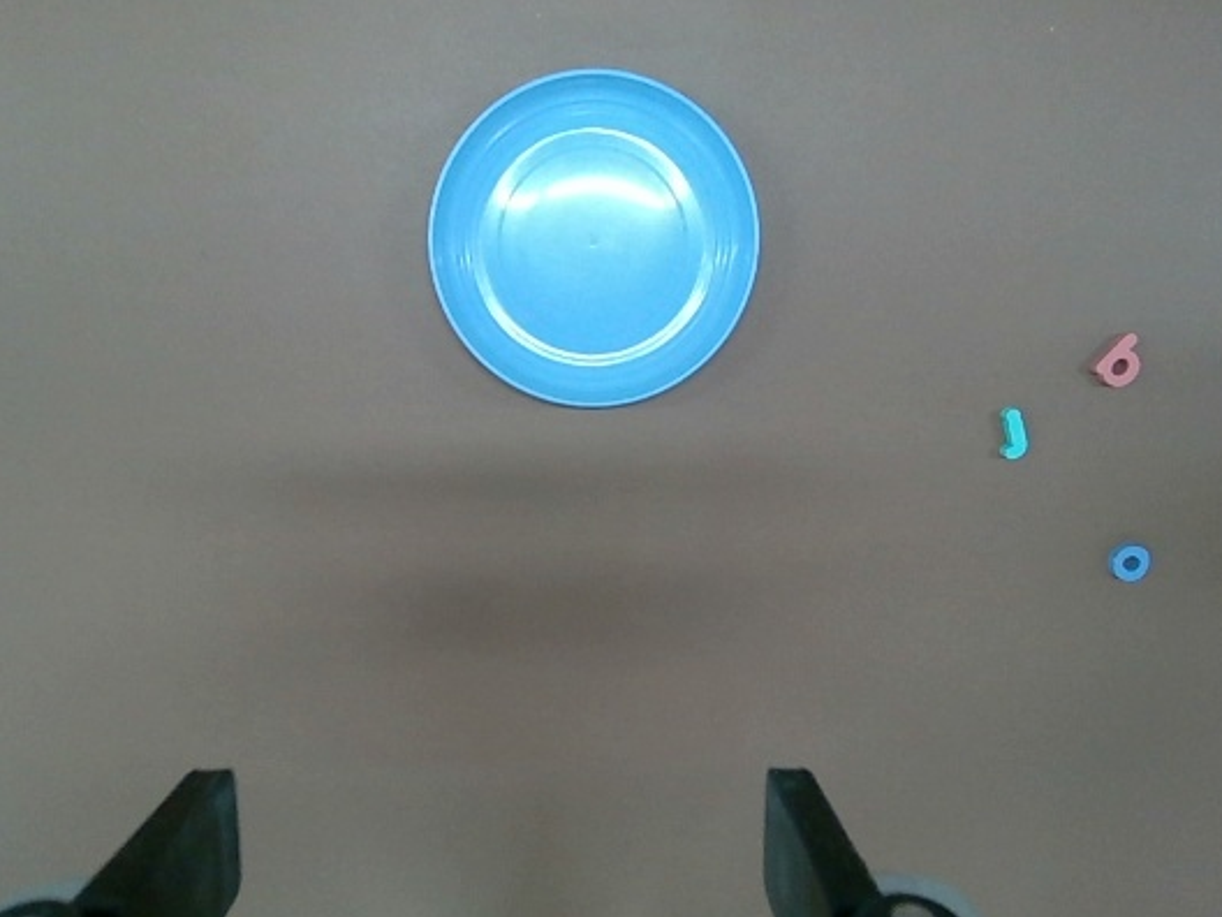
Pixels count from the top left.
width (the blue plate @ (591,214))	19.8 cm.
